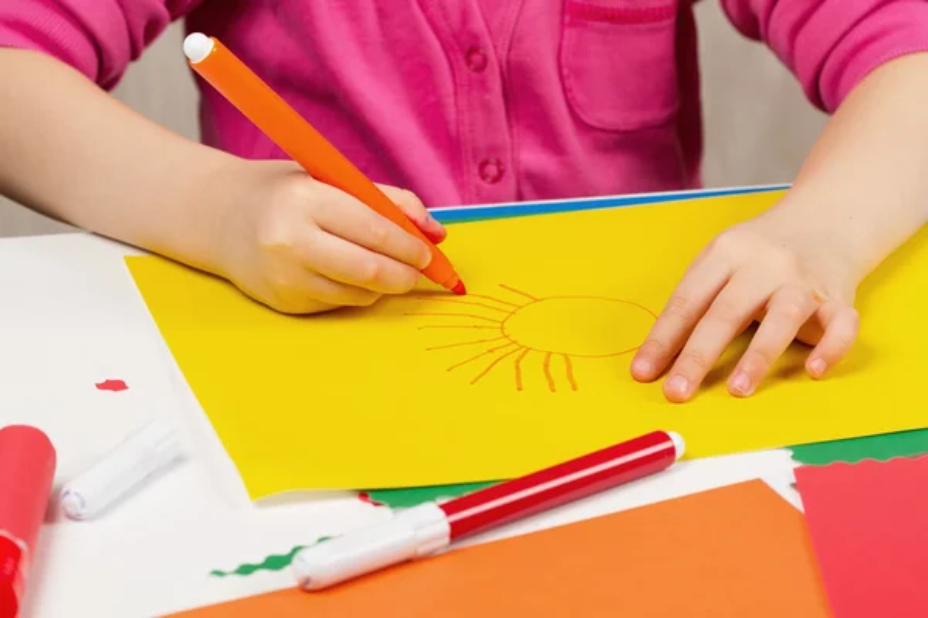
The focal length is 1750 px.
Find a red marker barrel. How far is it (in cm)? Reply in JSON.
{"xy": [563, 484], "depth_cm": 57.0}
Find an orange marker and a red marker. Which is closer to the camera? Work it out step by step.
Orange marker: pixel (305, 141), depth ~ 69.8 cm
Red marker: pixel (481, 512), depth ~ 55.5 cm
Comparison: 55.5 < 69.8
Closer to the camera: red marker
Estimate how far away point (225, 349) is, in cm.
68.1
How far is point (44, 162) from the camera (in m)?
0.845
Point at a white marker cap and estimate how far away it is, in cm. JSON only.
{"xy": [373, 547], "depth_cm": 53.8}
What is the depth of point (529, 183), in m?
1.006
